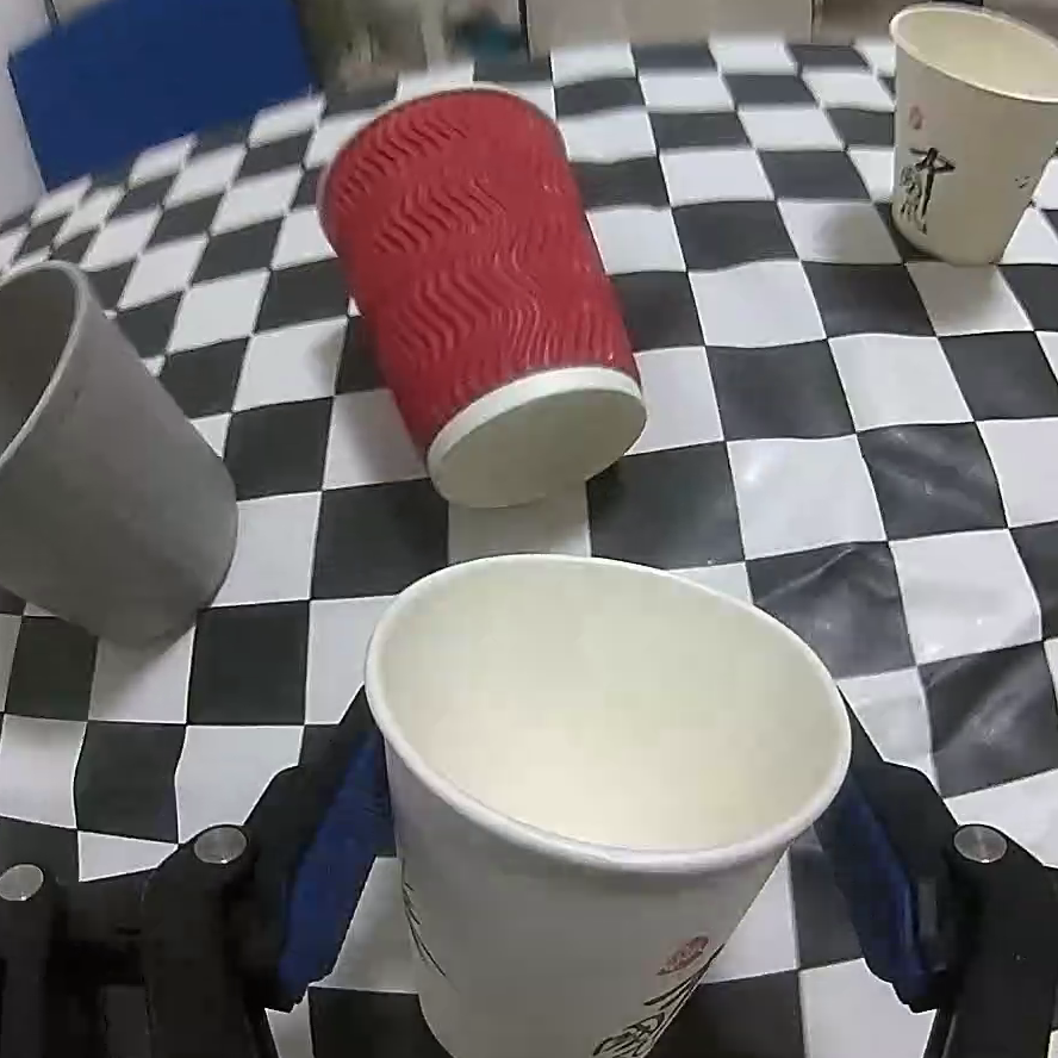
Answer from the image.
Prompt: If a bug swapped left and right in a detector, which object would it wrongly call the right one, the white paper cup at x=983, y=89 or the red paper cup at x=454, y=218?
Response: the red paper cup

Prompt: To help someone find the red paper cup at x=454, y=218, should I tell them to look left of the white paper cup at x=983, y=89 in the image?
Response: yes

